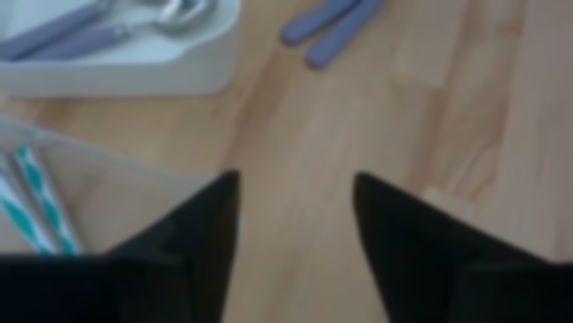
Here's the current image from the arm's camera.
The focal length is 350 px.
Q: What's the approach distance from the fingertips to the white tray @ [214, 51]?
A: Along the gripper's pointing direction, the white tray @ [214, 51] lies ahead of the fingertips by 11.0cm.
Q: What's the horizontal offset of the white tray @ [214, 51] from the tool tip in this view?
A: The left/right displacement of the white tray @ [214, 51] relative to the tool tip is 4.3cm left.
